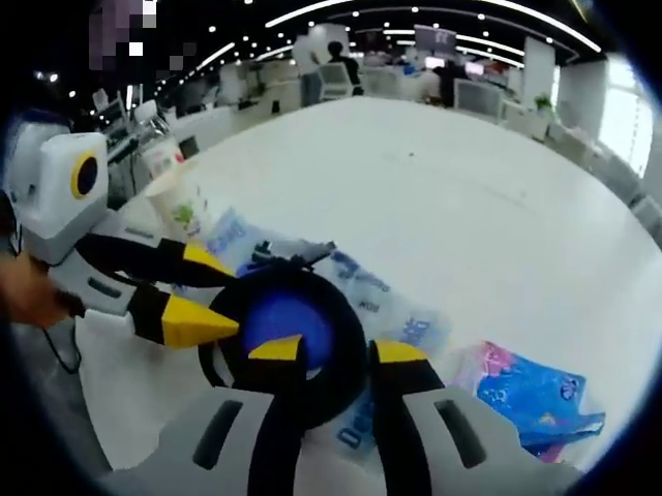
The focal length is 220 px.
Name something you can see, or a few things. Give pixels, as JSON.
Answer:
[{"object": "black coiled cable", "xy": [347, 342]}]

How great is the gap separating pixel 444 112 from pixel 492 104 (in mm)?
1300

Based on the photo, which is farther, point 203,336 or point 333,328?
point 333,328

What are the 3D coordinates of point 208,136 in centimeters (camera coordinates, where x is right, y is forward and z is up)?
(-109.5, 149.7, 92.5)

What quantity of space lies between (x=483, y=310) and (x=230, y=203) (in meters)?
0.308

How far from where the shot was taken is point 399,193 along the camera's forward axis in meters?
0.249

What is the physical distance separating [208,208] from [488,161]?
48.0 centimetres

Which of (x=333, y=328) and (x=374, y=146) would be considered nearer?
(x=333, y=328)

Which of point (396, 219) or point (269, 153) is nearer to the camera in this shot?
point (396, 219)

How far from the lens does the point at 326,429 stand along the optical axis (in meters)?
0.087

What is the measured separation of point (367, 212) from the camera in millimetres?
228

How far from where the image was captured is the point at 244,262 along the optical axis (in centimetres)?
17.9

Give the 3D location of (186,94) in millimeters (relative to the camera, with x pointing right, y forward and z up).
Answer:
(-3051, 2918, 3071)

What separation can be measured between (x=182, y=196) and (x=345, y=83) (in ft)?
8.913

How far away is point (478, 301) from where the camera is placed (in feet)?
0.466

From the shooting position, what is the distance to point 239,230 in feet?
0.648

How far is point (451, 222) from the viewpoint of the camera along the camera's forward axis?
8.16 inches

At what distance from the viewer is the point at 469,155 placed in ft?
1.094
